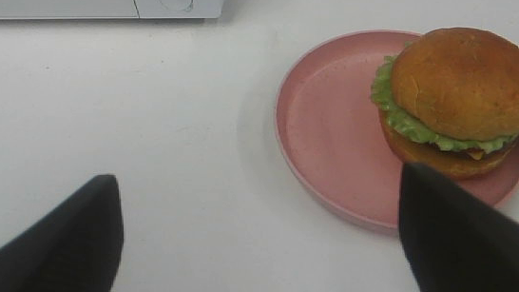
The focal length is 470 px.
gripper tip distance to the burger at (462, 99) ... 10.0 inches
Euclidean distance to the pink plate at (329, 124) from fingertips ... 12.6 inches
